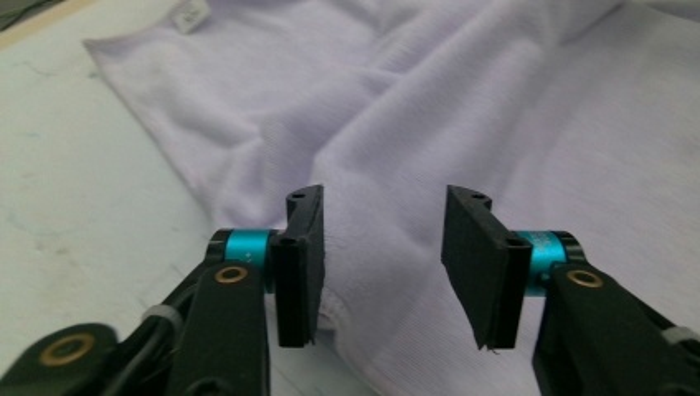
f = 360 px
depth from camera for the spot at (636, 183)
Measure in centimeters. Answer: 17.8
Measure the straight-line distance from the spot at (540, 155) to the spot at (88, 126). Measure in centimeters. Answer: 27.2
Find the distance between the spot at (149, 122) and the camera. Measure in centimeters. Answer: 22.3
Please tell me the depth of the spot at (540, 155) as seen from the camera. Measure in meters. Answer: 0.191
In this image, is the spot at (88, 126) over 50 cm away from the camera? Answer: No.
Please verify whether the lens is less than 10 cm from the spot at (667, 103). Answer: No.
